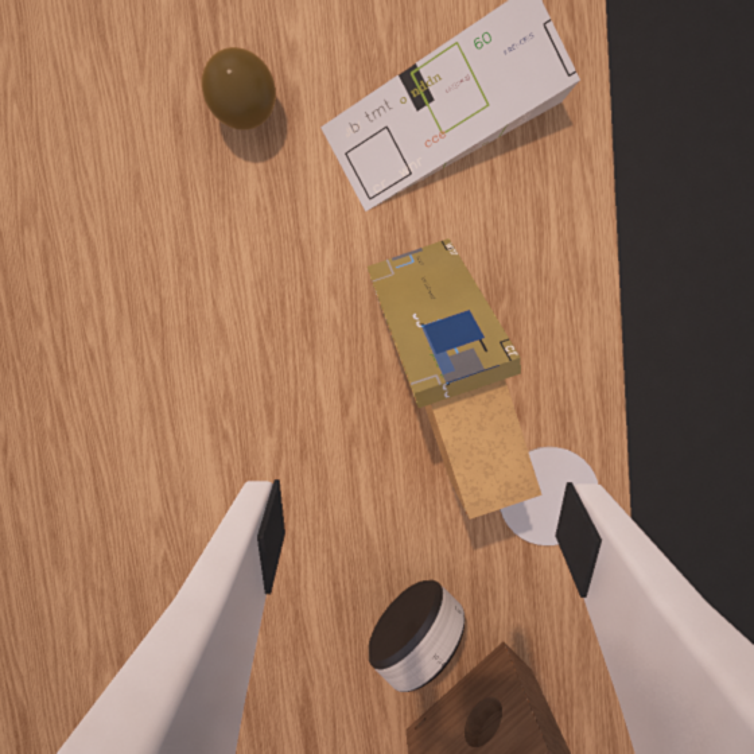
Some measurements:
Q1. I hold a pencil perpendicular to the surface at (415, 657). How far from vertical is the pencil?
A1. About 3°.

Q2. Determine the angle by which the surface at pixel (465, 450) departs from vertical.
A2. About 90°.

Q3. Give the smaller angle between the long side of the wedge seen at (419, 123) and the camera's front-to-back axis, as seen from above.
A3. About 64°.

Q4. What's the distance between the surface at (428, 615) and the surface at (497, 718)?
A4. About 5 in.

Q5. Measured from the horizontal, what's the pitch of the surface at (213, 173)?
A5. About 0°.

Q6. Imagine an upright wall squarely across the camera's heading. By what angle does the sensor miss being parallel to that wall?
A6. About 85°.

